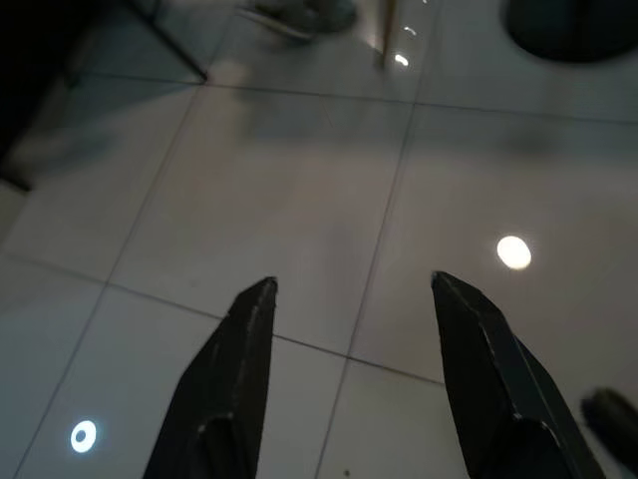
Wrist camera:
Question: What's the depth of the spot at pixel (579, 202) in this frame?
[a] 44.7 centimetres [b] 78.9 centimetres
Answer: b

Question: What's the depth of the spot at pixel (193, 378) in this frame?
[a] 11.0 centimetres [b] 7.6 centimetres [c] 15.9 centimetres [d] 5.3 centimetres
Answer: b

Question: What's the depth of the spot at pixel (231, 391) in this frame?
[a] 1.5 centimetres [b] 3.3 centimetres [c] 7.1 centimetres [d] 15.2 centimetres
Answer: c

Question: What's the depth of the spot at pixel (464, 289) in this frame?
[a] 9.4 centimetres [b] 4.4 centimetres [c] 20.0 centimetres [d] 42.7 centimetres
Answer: a

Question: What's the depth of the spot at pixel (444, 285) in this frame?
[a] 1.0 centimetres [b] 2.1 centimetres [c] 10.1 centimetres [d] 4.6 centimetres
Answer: c

